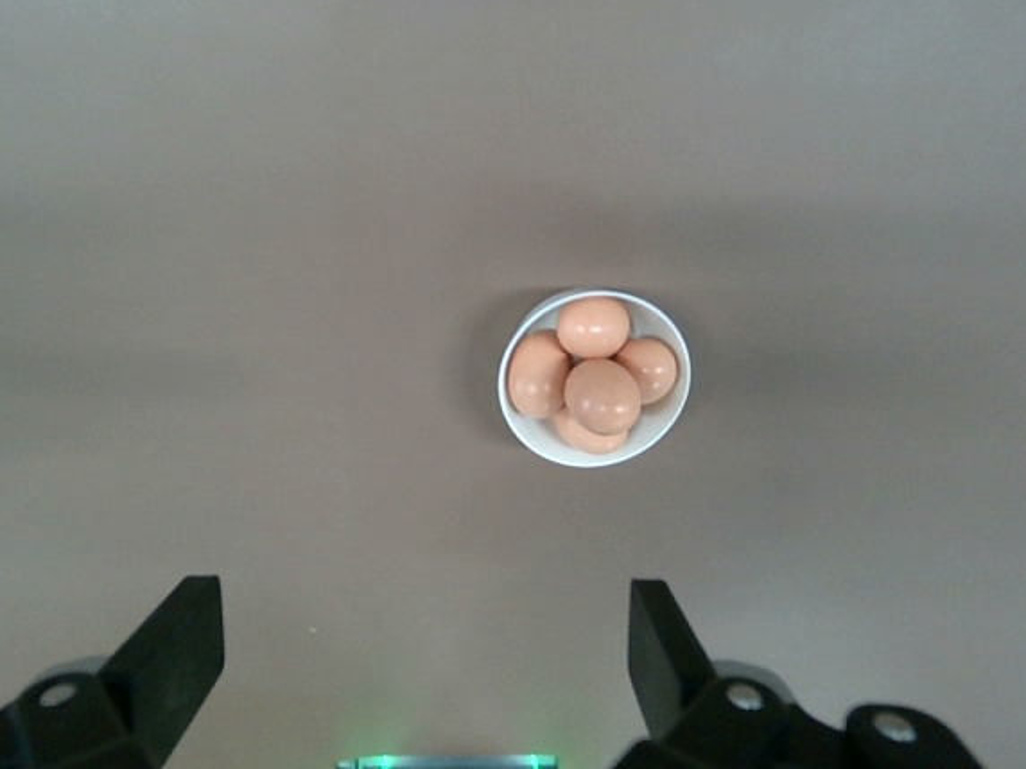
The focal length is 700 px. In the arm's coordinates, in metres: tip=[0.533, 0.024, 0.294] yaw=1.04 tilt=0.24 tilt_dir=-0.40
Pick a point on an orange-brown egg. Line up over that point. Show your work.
Orange-brown egg: pixel (539, 366)
Going straight down, the gripper lands at: (440, 274)
Error right in the image ≈ 0.057 m
Error up in the image ≈ -0.046 m
Image right, in the arm's axes = (cos(yaw), sin(yaw)) = (cos(1.04), sin(1.04)) = (0.506, 0.862)
Image up, in the arm's axes = (-sin(yaw), cos(yaw)) = (-0.862, 0.506)
Move = error right × image right + error up × image up = 0.057 × (0.506, 0.862) + (-0.046) × (-0.862, 0.506) = (0.068, 0.026) m
Target = tip + move = (0.533, 0.024) + (0.068, 0.026) = (0.601, 0.050) m
Length of the move = √(0.068² + 0.026²) = 0.073 m
Already lined up (within 0.02 m)? 0.073 ≥ 0.02, so no
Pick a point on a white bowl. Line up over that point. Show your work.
White bowl: pixel (539, 436)
Going straight down, the gripper lands at: (440, 274)
Error right in the image ≈ 0.059 m
Error up in the image ≈ -0.096 m
Image right, in the arm's axes = (cos(yaw), sin(yaw)) = (cos(1.04), sin(1.04)) = (0.506, 0.862)
Image up, in the arm's axes = (-sin(yaw), cos(yaw)) = (-0.862, 0.506)
Move = error right × image right + error up × image up = 0.059 × (0.506, 0.862) + (-0.096) × (-0.862, 0.506) = (0.113, 0.002) m
Target = tip + move = (0.533, 0.024) + (0.113, 0.002) = (0.646, 0.026) m
Length of the move = √(0.113² + 0.002²) = 0.113 m
Already lined up (within 0.02 m)? 0.113 ≥ 0.02, so no
